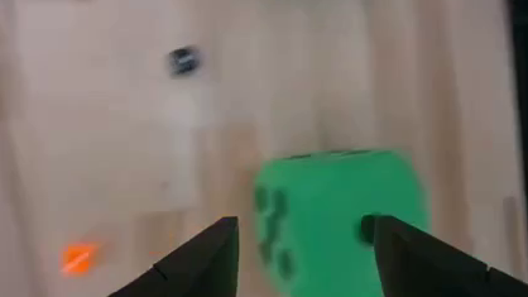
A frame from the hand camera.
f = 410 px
- gap fingertips the bright green die @ (x=322, y=187): 0.093 meters
